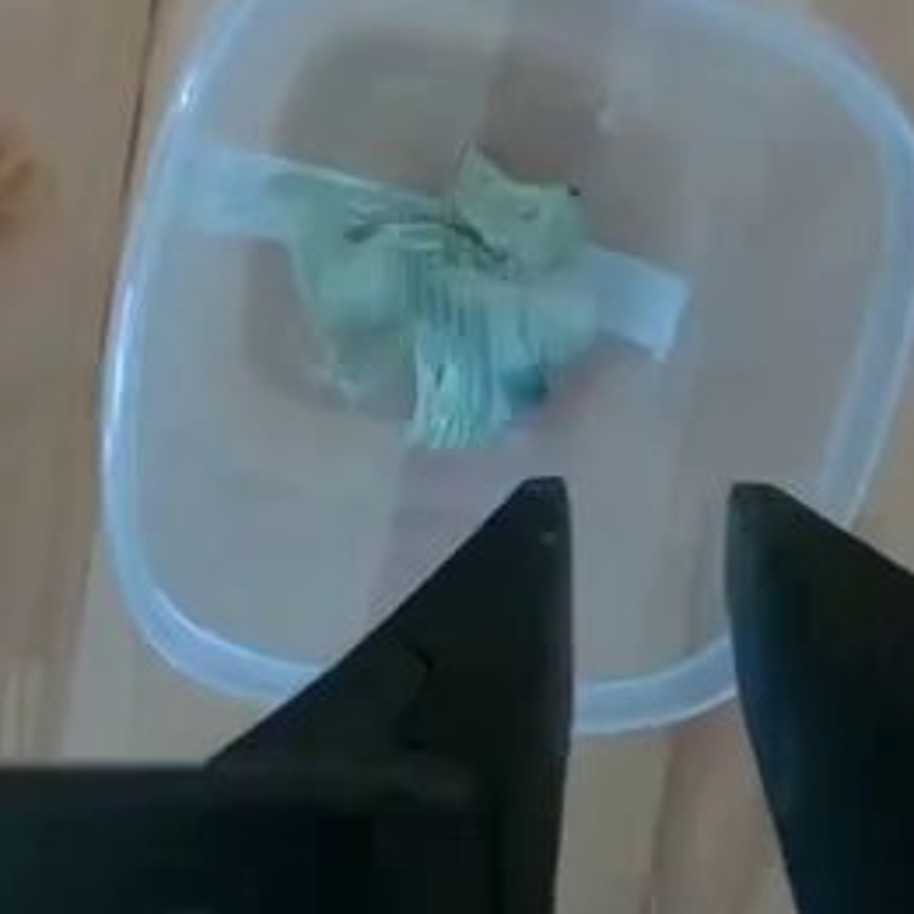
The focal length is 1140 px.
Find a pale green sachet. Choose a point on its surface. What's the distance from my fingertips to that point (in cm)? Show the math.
Where the fingertips would meet: at (654, 530), depth ≈ 11.0 cm
Pale green sachet: at (442, 281), depth ≈ 16.4 cm
Ahead = object depth − fingertip depth = 16.4 − 11.0 = 5.4 cm
Right of the fingertips ≈ -2.5 cm
Down from the fingertips ≈ -2.6 cm
Distance = √(ahead² + right² + down²) = √(5.4² + (-2.5)² + (-2.6)²) = 6.5 cm
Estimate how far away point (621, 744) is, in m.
0.207
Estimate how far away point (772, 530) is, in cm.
9.5
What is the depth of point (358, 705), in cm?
6.4
